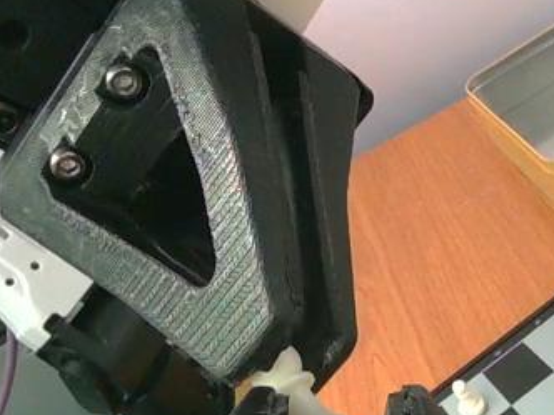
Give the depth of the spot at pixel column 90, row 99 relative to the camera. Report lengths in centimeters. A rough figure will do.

13

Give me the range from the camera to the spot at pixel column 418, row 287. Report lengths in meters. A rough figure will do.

0.50

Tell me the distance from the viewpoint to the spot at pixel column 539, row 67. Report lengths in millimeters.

579

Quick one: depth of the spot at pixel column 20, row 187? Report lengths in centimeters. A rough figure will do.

14

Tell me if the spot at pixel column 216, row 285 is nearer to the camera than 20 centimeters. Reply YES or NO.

YES

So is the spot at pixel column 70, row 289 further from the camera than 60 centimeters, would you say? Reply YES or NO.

NO

